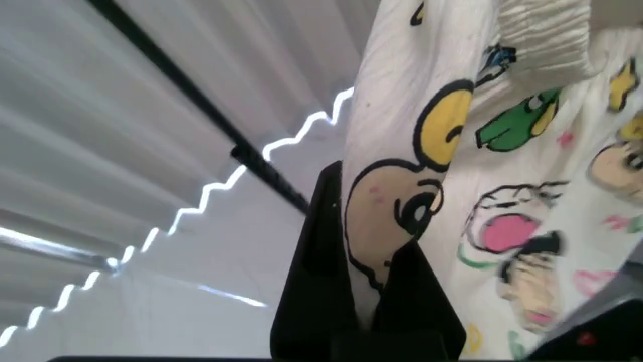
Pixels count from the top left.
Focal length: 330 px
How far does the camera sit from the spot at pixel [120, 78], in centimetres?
95.3 centimetres

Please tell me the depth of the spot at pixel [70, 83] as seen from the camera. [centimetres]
89.5 centimetres

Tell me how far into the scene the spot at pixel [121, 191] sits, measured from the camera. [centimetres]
125.8 centimetres

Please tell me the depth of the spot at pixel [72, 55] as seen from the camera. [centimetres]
84.7 centimetres

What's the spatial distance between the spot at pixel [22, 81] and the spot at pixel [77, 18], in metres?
0.232 metres

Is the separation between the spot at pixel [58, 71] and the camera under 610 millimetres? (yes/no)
no

